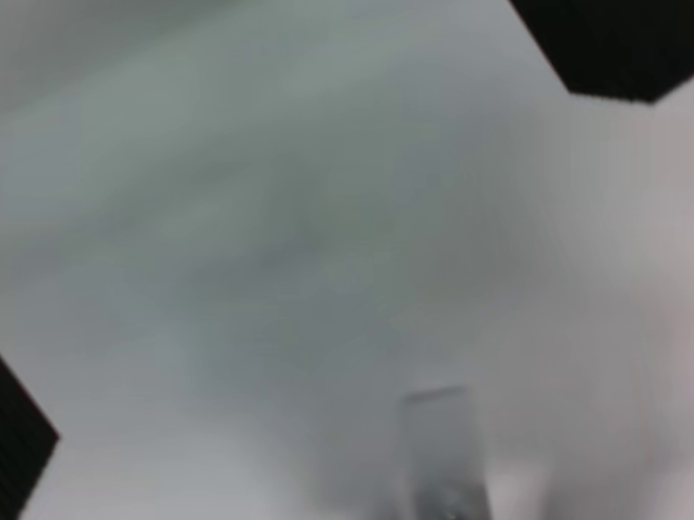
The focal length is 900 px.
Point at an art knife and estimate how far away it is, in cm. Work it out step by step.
Location: (438, 454)
Edge pixels: (407, 460), (483, 451)
Span in pixels = √((483 - 407)² + (460 - 451)²) = 77 px
True span ≈ 1.5 cm
Distance = focal length × true span / span in pixels = 900 × 1.5 / 77 = 17.5 cm
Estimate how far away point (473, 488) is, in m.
0.186
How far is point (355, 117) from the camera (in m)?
0.193
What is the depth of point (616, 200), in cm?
18.4
